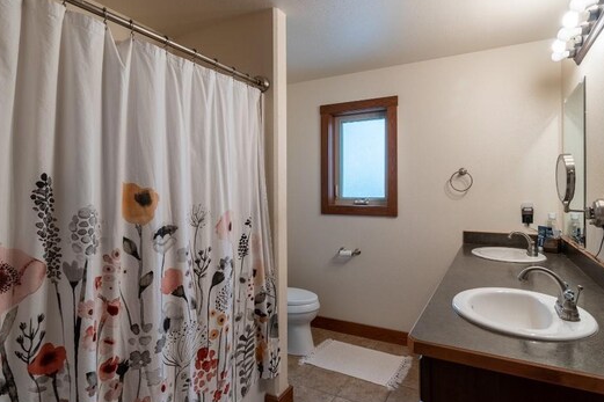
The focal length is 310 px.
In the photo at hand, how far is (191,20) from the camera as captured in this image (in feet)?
6.08

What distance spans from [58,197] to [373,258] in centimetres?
212

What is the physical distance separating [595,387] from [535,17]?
1.91 metres

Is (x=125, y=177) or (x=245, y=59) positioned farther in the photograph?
(x=245, y=59)

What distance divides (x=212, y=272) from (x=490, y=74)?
221 centimetres

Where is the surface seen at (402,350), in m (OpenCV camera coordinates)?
(0.79, 1.16, 2.34)

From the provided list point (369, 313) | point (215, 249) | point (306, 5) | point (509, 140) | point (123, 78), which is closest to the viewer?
point (123, 78)

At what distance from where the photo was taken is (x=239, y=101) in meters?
1.52

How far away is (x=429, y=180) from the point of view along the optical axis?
2.30 meters

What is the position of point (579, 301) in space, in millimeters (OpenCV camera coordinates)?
(1028, 374, 1072)

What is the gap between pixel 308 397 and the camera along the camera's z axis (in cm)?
184

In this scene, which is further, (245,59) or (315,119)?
(315,119)

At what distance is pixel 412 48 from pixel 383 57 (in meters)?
0.23

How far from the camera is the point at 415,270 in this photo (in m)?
2.36

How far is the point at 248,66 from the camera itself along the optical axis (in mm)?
1755

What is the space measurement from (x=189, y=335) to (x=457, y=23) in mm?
2153

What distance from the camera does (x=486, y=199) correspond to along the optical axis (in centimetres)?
212

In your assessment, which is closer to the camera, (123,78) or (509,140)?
(123,78)

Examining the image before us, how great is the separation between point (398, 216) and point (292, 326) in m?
1.17

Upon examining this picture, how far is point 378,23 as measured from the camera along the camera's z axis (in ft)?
5.92

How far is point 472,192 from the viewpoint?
216 centimetres

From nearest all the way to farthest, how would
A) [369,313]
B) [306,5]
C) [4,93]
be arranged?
[4,93] → [306,5] → [369,313]

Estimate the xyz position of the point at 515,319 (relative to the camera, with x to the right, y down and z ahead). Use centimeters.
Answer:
(84, 47, 116)
